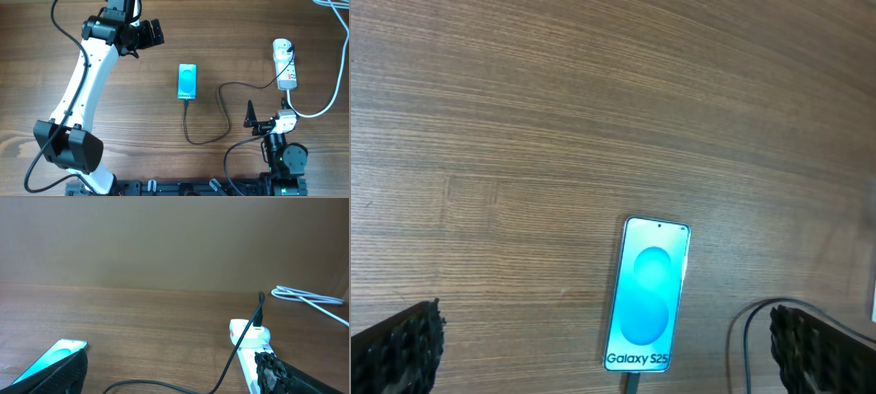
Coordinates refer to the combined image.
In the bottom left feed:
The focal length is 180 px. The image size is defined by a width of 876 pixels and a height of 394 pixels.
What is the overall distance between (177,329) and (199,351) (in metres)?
0.09

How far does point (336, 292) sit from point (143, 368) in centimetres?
71.2

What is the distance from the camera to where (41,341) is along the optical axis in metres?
0.38

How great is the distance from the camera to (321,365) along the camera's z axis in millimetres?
339

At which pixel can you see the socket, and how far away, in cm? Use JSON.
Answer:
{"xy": [251, 345], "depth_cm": 33.1}

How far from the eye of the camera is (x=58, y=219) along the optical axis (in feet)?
1.87

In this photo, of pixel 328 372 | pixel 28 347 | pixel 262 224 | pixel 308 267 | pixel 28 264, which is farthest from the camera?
pixel 28 264

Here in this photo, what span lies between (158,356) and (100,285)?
0.42 metres

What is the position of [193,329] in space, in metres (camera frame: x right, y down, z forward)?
(0.051, 0.084, 0.431)

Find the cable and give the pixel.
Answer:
(235,348)

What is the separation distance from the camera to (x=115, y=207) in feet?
1.78

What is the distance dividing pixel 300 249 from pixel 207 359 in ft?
1.60

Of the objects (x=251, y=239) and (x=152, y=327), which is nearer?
(x=152, y=327)

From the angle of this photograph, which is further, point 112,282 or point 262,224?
point 112,282

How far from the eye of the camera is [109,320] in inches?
18.13

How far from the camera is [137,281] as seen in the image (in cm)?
64.4

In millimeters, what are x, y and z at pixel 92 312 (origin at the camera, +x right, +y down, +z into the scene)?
(-225, 48, 493)

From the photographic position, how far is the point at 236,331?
1.121 ft

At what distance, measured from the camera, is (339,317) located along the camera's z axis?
0.51 m
